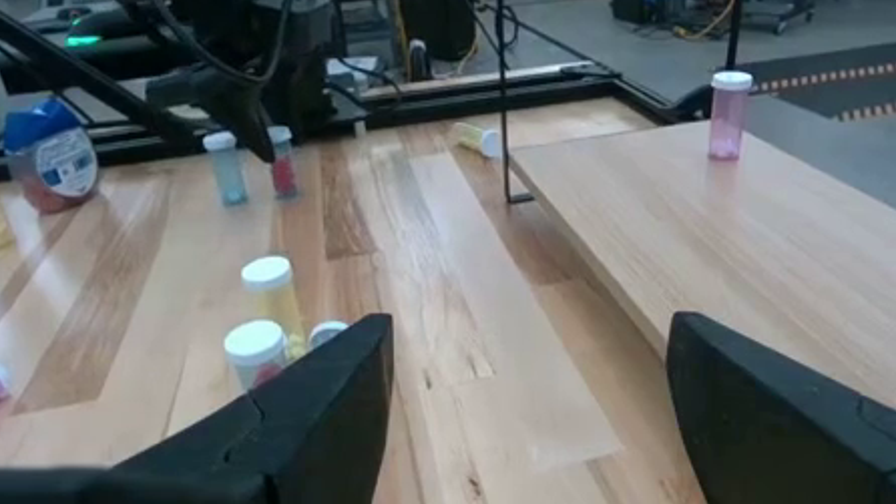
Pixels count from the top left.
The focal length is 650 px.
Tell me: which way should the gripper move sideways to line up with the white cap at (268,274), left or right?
left
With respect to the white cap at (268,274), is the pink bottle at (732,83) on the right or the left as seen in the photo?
right
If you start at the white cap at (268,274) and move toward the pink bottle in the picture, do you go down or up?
up
